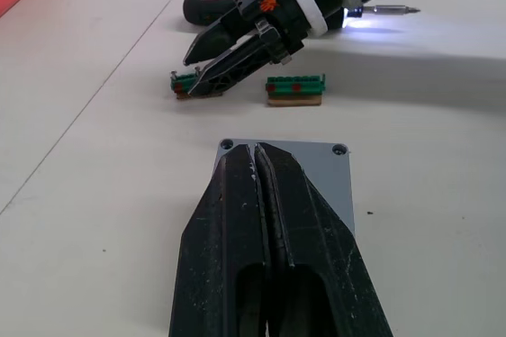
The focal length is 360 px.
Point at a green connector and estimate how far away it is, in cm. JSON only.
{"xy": [291, 86], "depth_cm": 28.9}
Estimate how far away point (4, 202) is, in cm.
27.4
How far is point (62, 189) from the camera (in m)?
0.27
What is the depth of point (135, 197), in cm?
25.7
